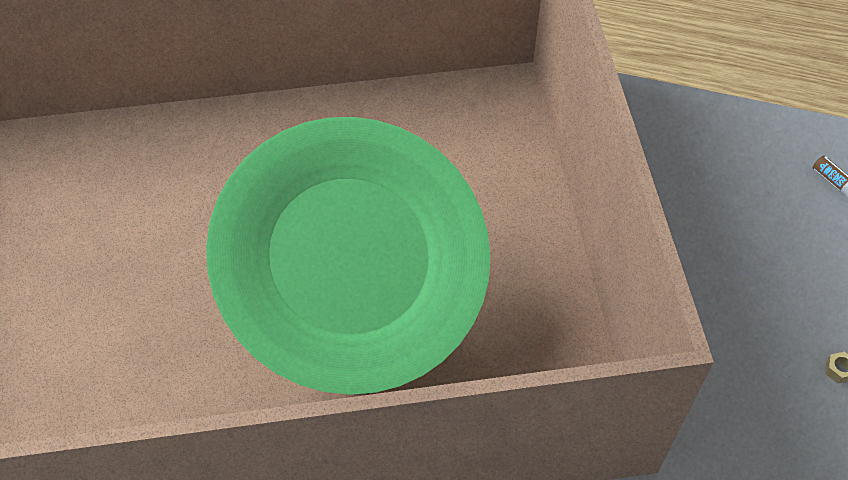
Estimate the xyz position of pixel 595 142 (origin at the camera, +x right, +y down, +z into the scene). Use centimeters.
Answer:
(12.4, -7.1, 75.1)

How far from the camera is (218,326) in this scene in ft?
2.580

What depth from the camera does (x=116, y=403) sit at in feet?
2.465

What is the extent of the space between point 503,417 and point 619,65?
148.3cm

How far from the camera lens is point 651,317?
26.14 inches

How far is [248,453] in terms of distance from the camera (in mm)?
594

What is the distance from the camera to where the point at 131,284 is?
0.807 meters

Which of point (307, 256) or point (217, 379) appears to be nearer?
point (307, 256)

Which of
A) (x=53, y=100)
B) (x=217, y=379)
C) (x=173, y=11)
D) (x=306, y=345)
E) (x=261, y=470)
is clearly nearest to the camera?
(x=261, y=470)

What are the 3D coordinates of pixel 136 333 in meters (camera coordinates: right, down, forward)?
(-0.217, 0.071, 0.783)

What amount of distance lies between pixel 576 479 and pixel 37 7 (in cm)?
53.8

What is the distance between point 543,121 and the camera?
0.897 metres

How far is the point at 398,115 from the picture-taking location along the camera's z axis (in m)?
0.901

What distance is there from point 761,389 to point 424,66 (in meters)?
0.395

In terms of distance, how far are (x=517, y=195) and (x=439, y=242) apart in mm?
155

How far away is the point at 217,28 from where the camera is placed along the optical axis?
0.847 m

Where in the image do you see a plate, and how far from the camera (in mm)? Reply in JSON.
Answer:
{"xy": [348, 255], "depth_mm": 709}
